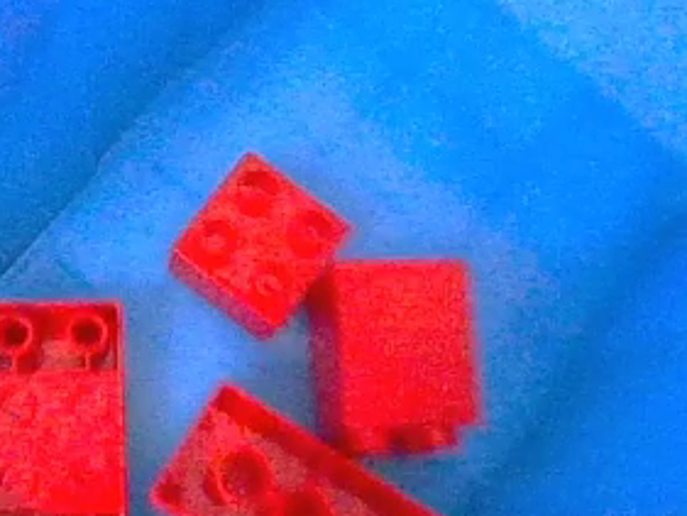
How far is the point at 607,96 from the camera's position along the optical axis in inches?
10.90

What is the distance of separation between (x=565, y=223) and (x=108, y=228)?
0.403 feet

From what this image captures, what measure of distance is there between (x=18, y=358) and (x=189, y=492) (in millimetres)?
49

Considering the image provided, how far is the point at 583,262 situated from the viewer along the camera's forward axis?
0.879 ft

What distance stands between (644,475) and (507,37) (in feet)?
0.465

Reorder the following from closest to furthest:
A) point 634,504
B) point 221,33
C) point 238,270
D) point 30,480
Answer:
point 634,504, point 30,480, point 238,270, point 221,33

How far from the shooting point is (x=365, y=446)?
0.699 feet

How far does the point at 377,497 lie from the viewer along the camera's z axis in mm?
216

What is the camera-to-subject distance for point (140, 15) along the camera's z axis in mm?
197

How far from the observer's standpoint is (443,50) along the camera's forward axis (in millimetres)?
274

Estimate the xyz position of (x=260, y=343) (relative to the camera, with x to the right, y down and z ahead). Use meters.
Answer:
(-0.021, 0.022, 0.240)

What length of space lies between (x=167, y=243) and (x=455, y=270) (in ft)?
0.240

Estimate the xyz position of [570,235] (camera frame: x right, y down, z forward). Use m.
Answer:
(0.062, -0.005, 0.269)

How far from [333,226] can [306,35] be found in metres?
0.063

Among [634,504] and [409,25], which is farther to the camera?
[409,25]

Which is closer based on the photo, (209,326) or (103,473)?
(103,473)

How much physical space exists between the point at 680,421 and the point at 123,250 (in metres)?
0.135

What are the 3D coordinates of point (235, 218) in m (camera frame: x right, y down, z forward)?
(-0.026, -0.009, 0.229)

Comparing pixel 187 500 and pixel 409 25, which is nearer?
pixel 187 500

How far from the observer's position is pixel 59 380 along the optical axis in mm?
208

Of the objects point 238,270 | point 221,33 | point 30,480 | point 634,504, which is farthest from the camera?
point 221,33

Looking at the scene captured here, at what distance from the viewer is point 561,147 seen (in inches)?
10.82

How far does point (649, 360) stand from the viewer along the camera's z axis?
0.219 m
